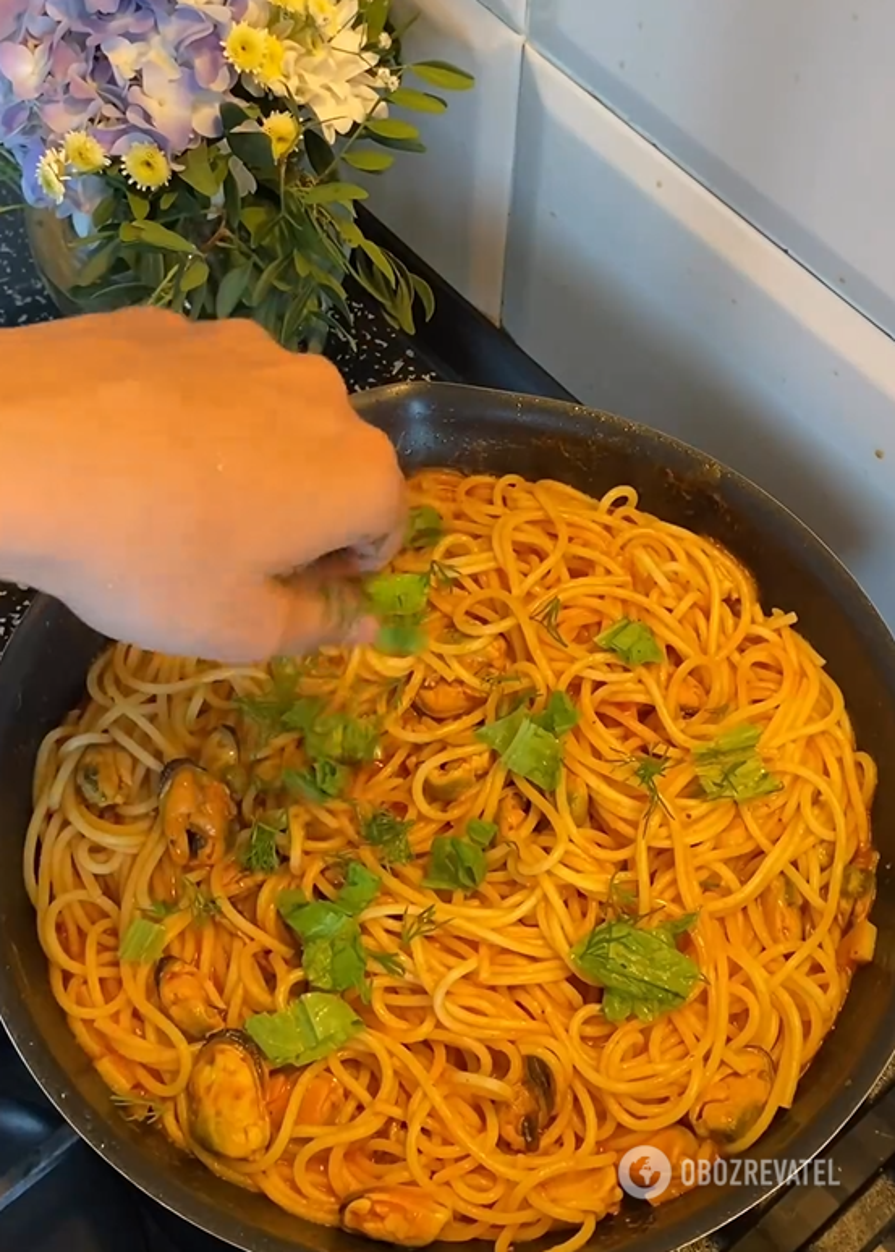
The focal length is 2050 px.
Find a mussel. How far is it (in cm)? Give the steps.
Pixel: (229, 1097)
Opposite edges: (222, 1031), (237, 1160)
Size in the image = √((237 − 222)² + (1160 − 1031)²) = 130 px
Real size ≈ 3.9 cm
Distance = focal length × real size / size in the image = 2050 × 3.9 / 130 = 61.5 cm
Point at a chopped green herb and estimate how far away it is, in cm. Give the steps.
Pixel: (638, 968)
Opposite edges: (572, 953), (696, 981)
Size in the image = √((696 − 572)² + (981 − 953)²) = 127 px
Real size ≈ 3.9 cm
Distance = focal length × real size / size in the image = 2050 × 3.9 / 127 = 63.0 cm
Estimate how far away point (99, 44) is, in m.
0.611
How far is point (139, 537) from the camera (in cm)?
48.4
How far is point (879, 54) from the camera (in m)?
0.572
